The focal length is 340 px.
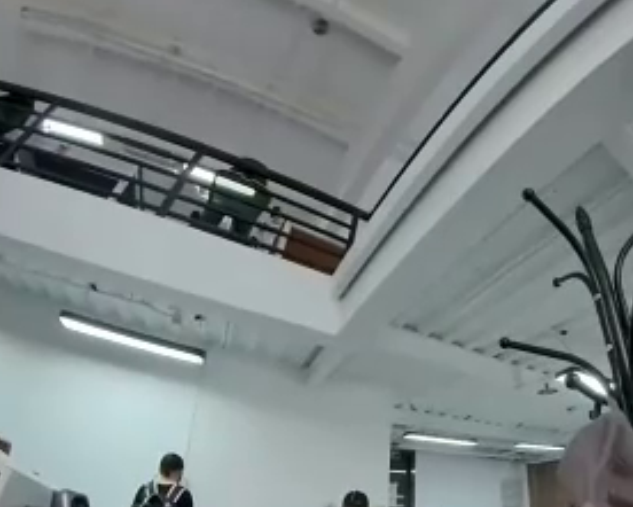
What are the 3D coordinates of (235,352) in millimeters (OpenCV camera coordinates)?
(-812, 902, 3425)

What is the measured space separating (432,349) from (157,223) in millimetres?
2206

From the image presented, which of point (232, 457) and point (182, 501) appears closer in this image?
point (182, 501)

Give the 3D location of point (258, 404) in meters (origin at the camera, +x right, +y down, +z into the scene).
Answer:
(-0.613, 1.358, 3.191)

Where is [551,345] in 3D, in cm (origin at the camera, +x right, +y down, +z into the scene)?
(191.0, 69.9, 234.2)

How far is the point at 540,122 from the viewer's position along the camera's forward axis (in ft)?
3.242

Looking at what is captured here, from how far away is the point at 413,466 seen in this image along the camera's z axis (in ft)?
11.956

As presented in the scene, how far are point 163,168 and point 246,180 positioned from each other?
2.228 ft

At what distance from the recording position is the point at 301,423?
316.6 cm

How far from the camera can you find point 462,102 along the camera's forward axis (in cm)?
146.2

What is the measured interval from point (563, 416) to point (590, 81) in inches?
179.99

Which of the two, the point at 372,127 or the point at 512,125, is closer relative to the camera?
the point at 512,125

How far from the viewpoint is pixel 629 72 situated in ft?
2.461

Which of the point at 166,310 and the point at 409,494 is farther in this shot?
the point at 409,494

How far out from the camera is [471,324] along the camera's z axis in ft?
7.861

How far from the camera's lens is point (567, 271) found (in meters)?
1.715

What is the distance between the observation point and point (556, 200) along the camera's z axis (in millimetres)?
1429

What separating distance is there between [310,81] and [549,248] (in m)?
3.821

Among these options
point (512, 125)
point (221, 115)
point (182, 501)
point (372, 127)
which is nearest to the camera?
point (512, 125)

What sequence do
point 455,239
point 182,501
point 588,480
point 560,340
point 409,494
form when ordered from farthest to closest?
point 409,494, point 560,340, point 182,501, point 455,239, point 588,480

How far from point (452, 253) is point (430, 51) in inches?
115.76

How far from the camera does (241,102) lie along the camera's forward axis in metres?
5.101

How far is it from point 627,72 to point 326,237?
2542mm
